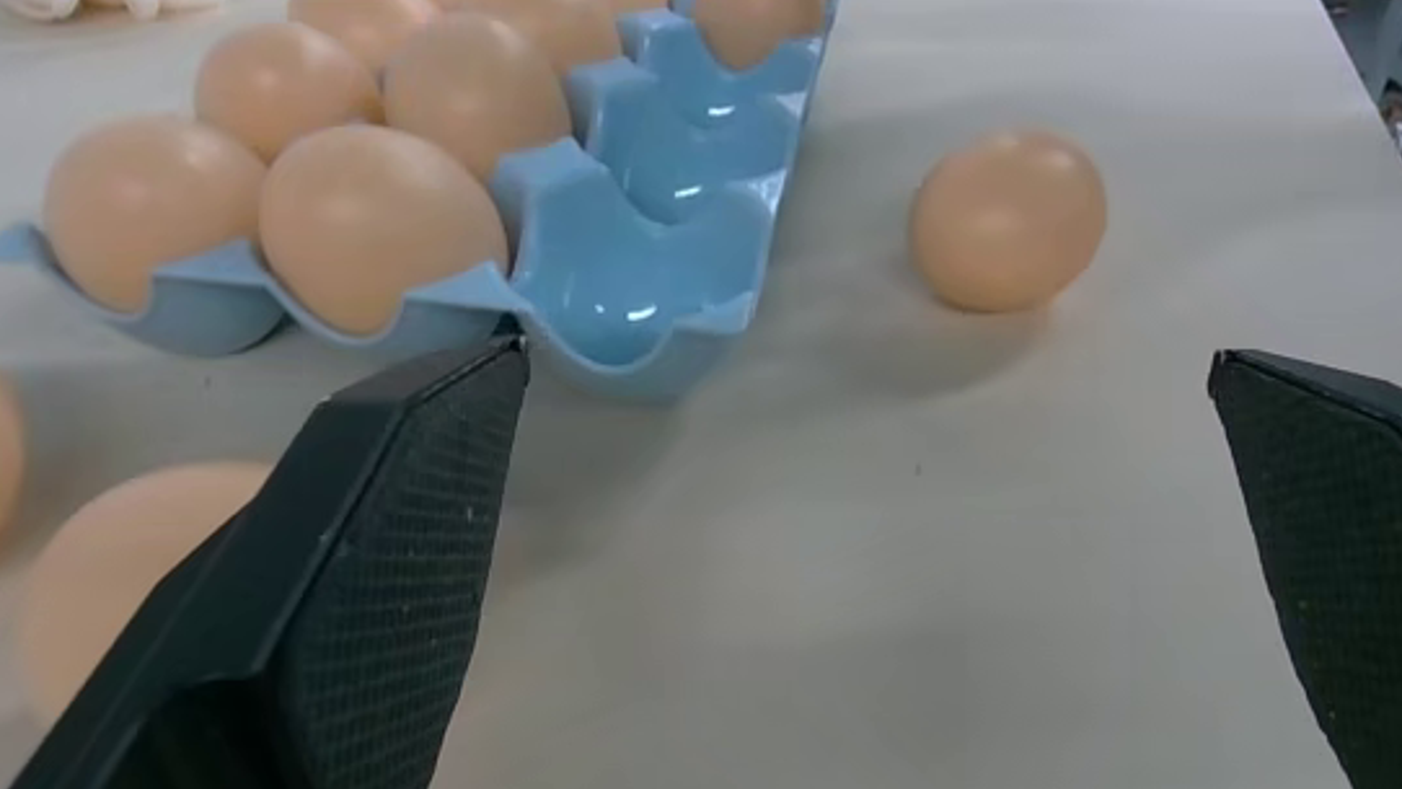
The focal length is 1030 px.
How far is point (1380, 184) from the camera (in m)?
0.305
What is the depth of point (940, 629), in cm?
15.4
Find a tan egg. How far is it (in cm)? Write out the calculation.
Position in the image: (146, 192)
Edge pixels: (58, 256), (237, 143)
Size in pixels = √((237 - 58)² + (256 - 143)²) = 212 px
Real size ≈ 3.7 cm
Distance from the camera = focal length · real size / size in pixels = 1030 · 3.7 / 212 = 18.0 cm
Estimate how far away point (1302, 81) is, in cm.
38.0
